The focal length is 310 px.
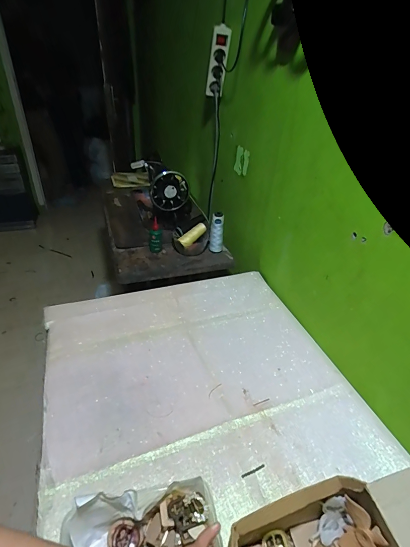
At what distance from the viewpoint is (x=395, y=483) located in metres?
0.398

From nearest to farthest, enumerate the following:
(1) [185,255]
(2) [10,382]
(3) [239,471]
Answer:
(3) [239,471] < (1) [185,255] < (2) [10,382]

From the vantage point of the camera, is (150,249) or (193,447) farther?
(150,249)

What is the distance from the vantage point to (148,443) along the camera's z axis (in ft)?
1.786

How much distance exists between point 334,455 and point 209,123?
1055 millimetres

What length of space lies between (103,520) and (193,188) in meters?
1.208

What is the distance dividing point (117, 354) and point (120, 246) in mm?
460

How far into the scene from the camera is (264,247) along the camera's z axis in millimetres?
907

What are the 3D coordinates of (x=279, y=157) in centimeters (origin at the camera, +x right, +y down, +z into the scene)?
(18.6, -28.7, 77.6)

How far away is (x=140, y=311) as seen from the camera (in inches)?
32.13

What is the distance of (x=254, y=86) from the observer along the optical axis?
81.8cm

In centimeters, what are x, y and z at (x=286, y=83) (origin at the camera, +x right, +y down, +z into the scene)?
(18.1, -42.2, 69.4)

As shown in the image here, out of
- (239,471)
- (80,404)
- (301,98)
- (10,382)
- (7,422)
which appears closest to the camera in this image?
(239,471)

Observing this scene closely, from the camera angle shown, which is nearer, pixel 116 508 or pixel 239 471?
pixel 116 508

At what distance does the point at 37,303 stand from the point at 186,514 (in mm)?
1740

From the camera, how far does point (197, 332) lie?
2.505ft

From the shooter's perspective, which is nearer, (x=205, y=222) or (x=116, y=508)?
(x=116, y=508)

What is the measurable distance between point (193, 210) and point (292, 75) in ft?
1.866

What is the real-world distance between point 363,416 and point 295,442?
0.484 feet

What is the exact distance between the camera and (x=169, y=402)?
608 mm

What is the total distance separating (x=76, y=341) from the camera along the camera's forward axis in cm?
71.5

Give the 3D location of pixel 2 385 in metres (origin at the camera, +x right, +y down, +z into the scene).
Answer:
(-0.930, 0.514, 1.434)

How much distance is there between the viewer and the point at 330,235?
0.644 meters
